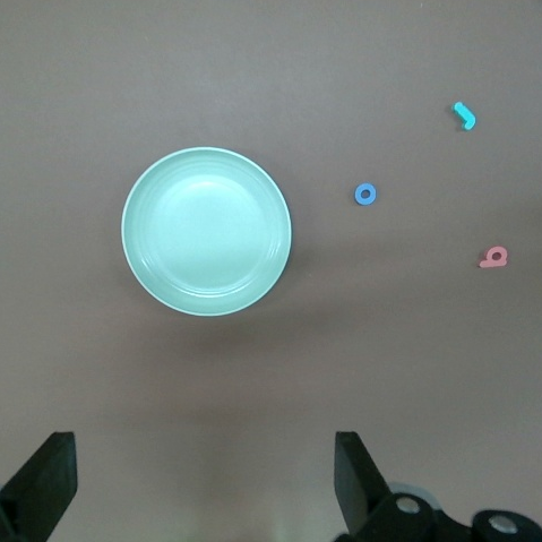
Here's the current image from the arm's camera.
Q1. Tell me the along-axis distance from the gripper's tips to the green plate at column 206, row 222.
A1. About 37.4 centimeters along the axis.

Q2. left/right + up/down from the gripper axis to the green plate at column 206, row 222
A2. The in-plane displacement from the gripper axis to the green plate at column 206, row 222 amounts to 2.4 centimeters to the left and 9.4 centimeters up.

